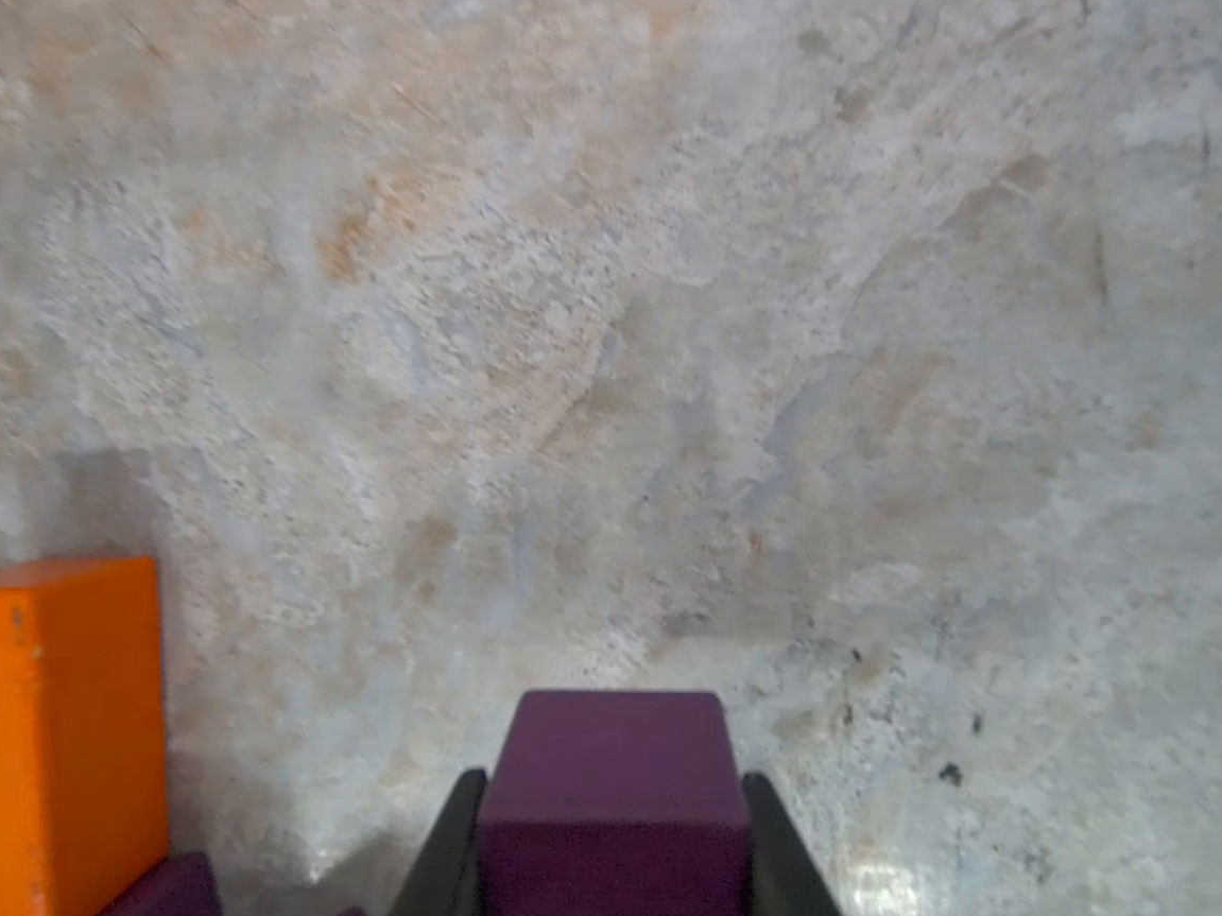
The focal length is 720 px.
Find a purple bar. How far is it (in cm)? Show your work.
Location: (616, 809)
Edges: (480, 866), (747, 866)
Size in pixels = 747 - 480 = 267 px
Physical size: about 2.8 cm
Distance = focal length * physical size / size in pixels = 720 * 2.8 / 267 = 7.6 cm
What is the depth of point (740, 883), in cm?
7.5
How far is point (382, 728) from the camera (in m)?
0.14
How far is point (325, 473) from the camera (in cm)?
14.3
